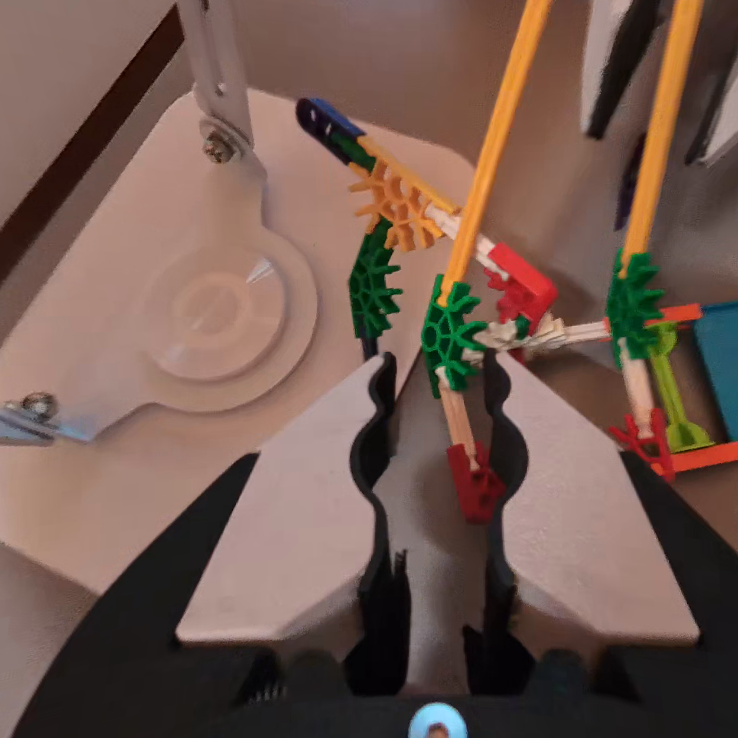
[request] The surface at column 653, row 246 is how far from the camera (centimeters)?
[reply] 19.1
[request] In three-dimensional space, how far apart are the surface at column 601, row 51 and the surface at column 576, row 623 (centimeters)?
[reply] 13.4
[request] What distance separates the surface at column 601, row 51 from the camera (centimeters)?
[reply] 11.9
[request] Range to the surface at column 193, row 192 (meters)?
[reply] 0.243
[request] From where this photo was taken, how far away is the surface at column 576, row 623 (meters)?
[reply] 0.057
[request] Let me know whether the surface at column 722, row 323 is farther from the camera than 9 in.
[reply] no
